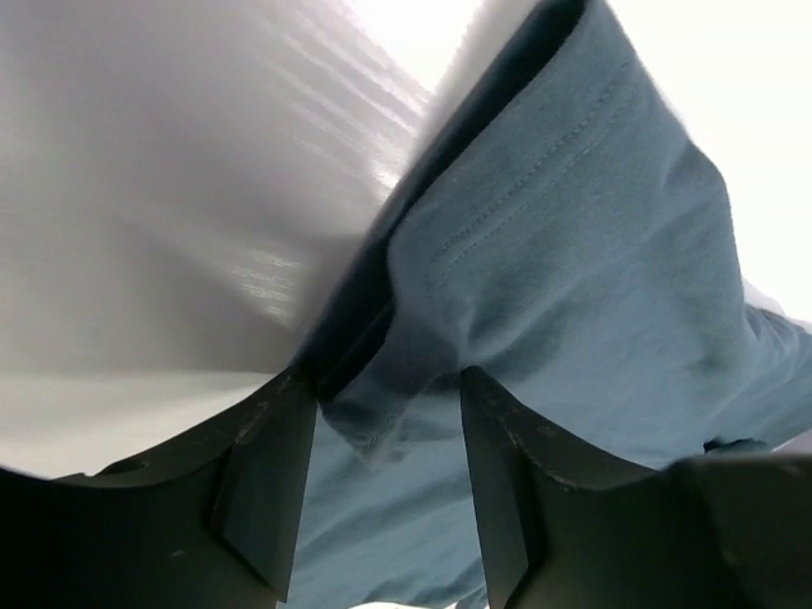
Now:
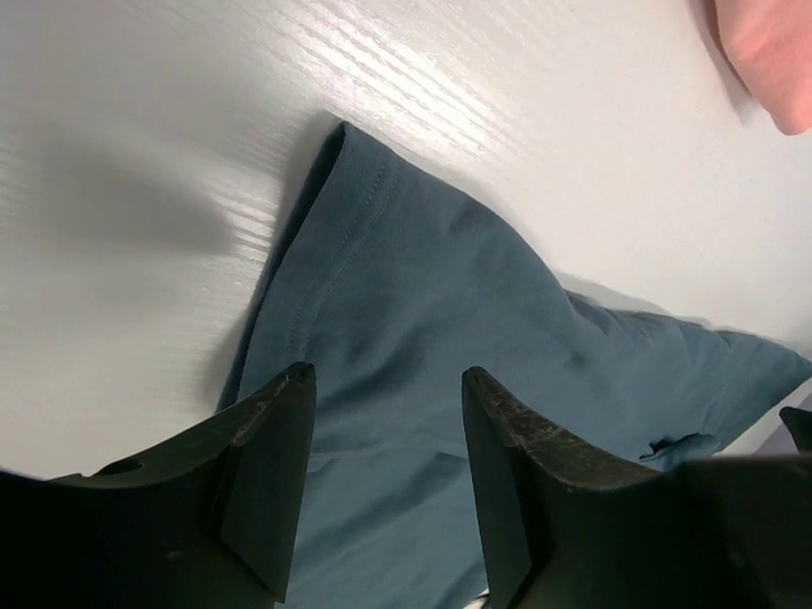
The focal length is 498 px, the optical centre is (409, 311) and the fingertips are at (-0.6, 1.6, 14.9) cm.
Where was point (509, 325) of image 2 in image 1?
[657, 315]
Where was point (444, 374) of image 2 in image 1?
[576, 366]
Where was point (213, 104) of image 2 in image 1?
out of view
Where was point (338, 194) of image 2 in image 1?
[546, 101]
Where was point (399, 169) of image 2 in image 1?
[639, 78]
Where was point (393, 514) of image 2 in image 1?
[444, 500]
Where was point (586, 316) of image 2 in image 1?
[748, 318]
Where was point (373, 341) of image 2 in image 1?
[510, 318]
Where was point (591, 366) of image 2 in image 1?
[720, 371]
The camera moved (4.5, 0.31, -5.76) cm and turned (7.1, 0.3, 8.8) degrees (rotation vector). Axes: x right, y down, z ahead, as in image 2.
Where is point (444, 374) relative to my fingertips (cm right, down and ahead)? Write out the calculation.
Match in image 1: (576, 366)
Lens distortion: small
With the camera's turn undone = (576, 366) rotated by (-7.1, -0.3, -8.8) degrees = (587, 403)
Shift in x = 587 - 444 = 143 px
Pixels from centre = 587 - 409 = 178 px
Depth = (focal length * move right - pixels from centre * move ahead) / shift = (498 * 4.5 - 178 * (-5.76)) / 143 = (2241 - (-1025.28)) / 143 = 3266.28 / 143 = 22.8 cm
Right of the camera = (x - centre x) * depth / focal length = (444 - 409) * 22.8 / 498 = 1.6 cm
Down from the camera = (y - centre y) * depth / focal length = (374 - 311) * 22.8 / 498 = 2.9 cm
Offset = (right, down, depth) - fingertips = (1.6, 2.9, 22.8) - (-0.6, 1.6, 14.9) = (2.2, 1.3, 7.9) cm
Is that point where the fingertips would close? no
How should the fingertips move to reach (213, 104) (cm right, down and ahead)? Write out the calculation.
Match in image 1: out of view, so can't triangulate
Depth ≈ 14.0 cm
Right of the camera = (x - centre x) * depth / focal length = (213 - 409) * 14.0 / 498 = -5.5 cm
Down from the camera = (y - centre y) * depth / focal length = (104 - 311) * 14.0 / 498 = -5.8 cm
Offset = (right, down, depth) - fingertips = (-5.5, -5.8, 14.0) - (-0.6, 1.6, 14.9) = (-4.9, -7.4, -0.9) cm
Is that point where the fingertips would close? no
